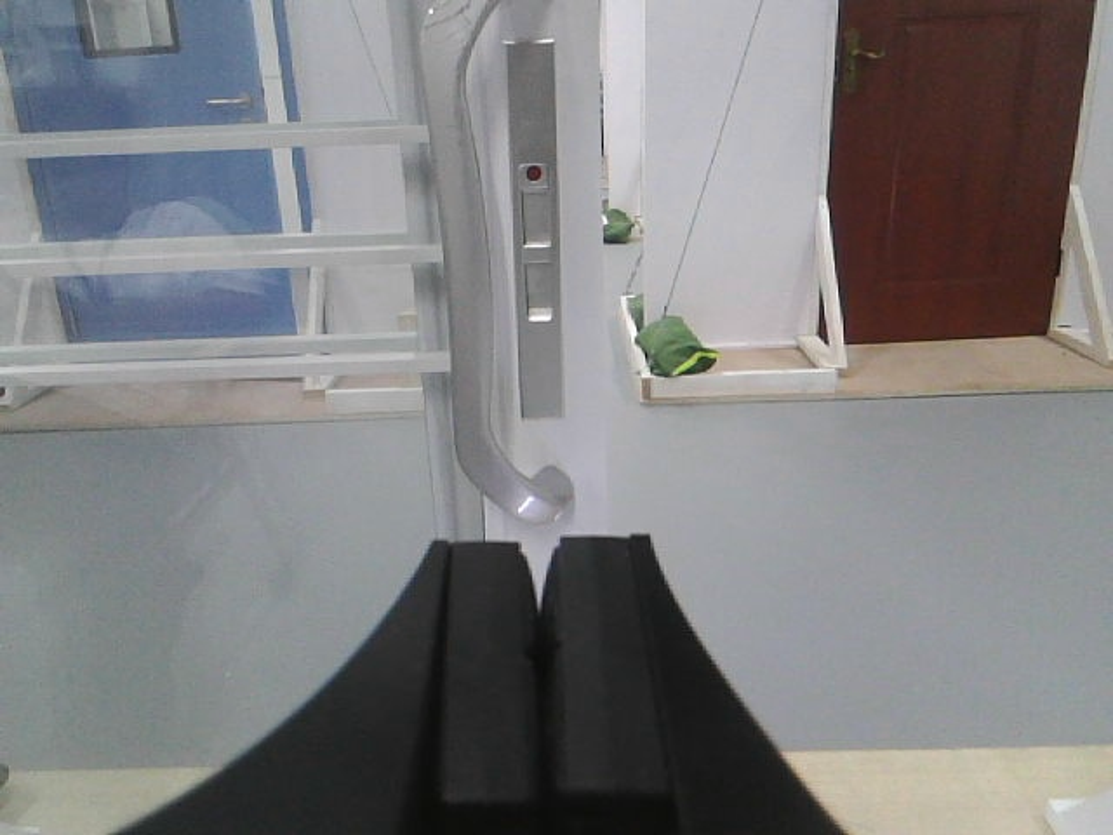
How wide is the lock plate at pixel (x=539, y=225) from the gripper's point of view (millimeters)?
Just about 24 mm.
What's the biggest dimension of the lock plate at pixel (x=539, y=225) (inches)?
It measures roughly 8.4 in.
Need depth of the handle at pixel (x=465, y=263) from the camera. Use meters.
About 0.439 m from the camera.
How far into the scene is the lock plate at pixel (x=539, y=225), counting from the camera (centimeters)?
That's 48.8 cm.
